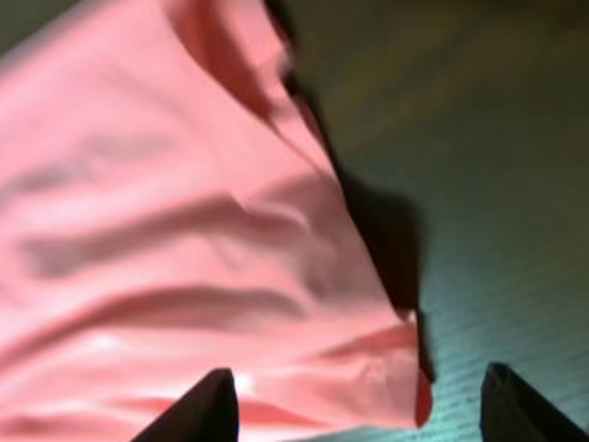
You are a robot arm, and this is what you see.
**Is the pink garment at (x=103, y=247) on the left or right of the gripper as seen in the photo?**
Left

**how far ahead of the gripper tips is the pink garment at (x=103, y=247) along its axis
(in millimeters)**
About 150 mm

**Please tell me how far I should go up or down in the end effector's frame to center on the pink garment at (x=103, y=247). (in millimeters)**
Down: 48 mm

